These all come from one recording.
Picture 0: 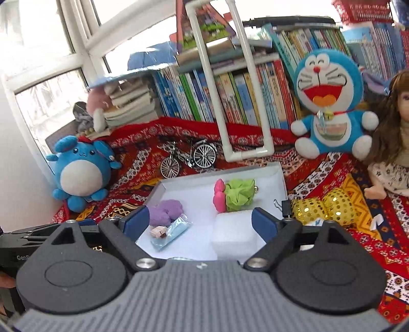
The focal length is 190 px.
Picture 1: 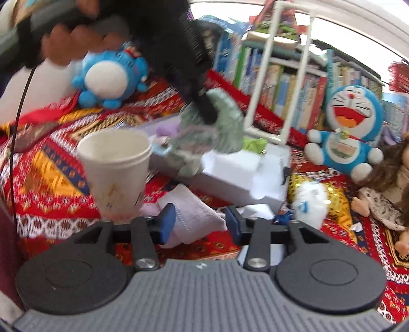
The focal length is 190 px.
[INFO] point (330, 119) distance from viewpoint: 404 mm.
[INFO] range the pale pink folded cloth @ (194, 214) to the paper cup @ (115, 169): 75 mm.
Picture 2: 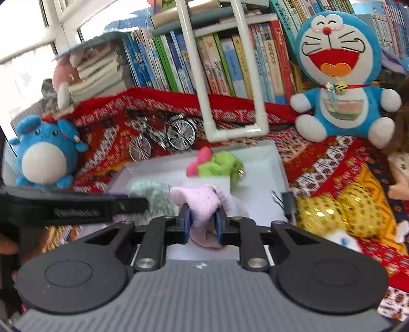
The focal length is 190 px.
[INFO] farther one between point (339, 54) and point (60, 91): Point (60, 91).
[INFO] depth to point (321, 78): 260 mm.
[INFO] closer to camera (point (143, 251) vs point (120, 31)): Point (143, 251).
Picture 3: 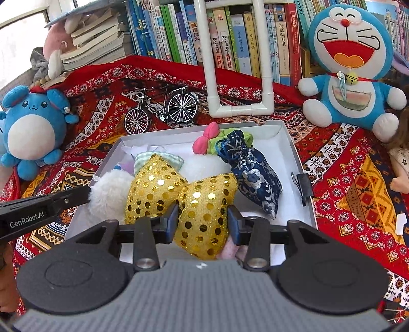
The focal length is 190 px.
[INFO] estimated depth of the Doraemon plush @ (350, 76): 222 mm.
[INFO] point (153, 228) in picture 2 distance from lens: 82 mm.
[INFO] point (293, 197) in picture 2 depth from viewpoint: 193 mm.
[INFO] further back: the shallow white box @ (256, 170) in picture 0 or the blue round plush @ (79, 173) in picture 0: The blue round plush.
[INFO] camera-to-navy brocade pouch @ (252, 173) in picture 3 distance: 171 mm.
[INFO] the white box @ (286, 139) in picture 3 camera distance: 268 mm.
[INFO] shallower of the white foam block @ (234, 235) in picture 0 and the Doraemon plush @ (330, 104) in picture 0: The white foam block.
